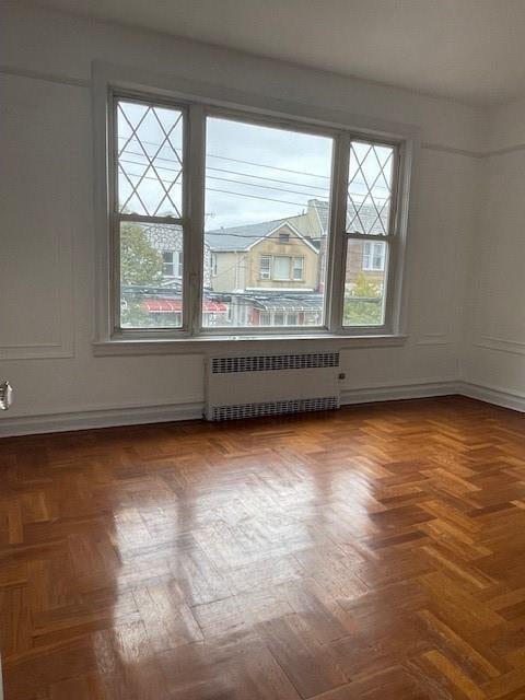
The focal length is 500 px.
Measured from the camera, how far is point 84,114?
351 centimetres

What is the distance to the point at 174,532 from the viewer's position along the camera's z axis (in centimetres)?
237

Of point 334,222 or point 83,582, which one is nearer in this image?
point 83,582

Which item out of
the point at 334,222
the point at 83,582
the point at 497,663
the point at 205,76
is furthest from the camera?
the point at 334,222

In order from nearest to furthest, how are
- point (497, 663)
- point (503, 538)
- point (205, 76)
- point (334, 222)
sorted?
1. point (497, 663)
2. point (503, 538)
3. point (205, 76)
4. point (334, 222)

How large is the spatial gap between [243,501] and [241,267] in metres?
2.19

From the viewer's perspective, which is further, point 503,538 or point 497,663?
point 503,538

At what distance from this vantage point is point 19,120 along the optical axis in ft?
11.0

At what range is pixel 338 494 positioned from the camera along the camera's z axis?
9.33 ft

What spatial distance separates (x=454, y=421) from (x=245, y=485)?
7.57 feet

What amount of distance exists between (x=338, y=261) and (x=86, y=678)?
12.5ft

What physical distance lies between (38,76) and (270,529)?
3237mm

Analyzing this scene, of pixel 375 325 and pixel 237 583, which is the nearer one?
pixel 237 583

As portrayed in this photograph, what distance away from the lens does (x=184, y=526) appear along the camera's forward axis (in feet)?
7.97

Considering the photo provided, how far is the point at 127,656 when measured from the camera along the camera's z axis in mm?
1602

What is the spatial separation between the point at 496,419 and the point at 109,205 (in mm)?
3724

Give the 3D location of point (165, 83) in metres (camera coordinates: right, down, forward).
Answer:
(-0.71, -1.95, 3.69)

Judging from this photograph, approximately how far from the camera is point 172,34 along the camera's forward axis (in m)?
3.63

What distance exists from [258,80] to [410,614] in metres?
3.84

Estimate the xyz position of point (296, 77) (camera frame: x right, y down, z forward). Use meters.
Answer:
(0.28, -2.24, 4.13)

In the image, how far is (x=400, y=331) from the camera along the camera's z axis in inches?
195

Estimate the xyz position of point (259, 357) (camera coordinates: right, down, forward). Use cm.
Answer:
(-2, 6, 426)

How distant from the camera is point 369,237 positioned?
15.6 feet
